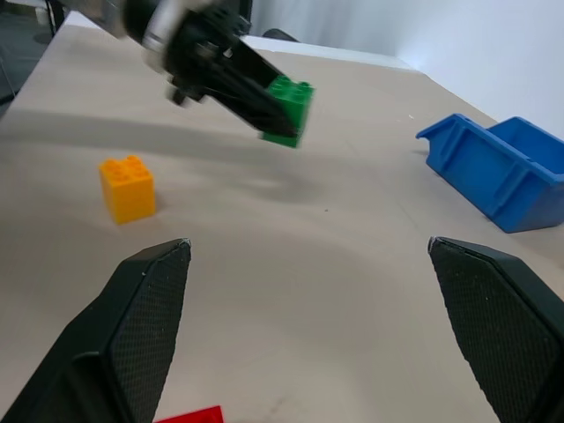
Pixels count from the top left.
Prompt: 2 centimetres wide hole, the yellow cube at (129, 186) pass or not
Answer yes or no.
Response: No

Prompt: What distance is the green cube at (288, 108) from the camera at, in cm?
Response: 27.0

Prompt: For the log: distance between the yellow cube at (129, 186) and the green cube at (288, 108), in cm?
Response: 13.2

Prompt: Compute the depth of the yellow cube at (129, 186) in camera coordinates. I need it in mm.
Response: 255

